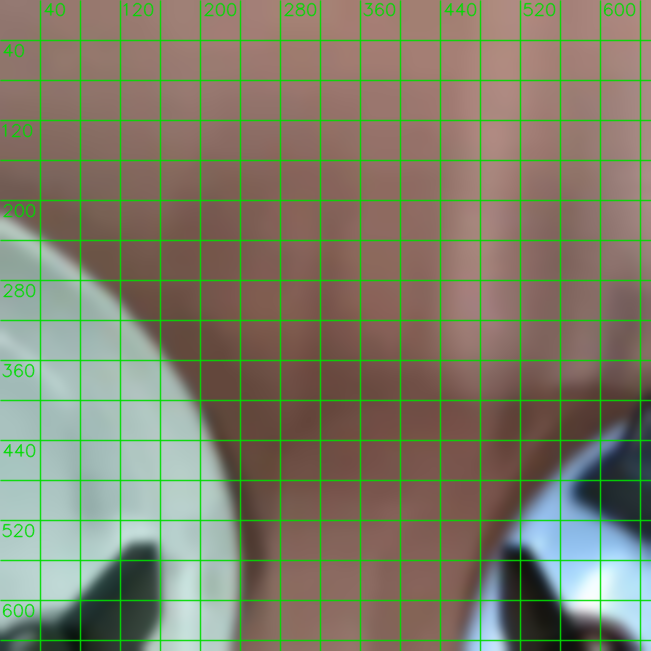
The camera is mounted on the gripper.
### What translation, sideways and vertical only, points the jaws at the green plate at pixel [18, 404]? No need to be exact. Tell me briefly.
That's 83 mm left and 41 mm up.

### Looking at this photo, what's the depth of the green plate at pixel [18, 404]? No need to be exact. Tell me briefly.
Around 151 mm.

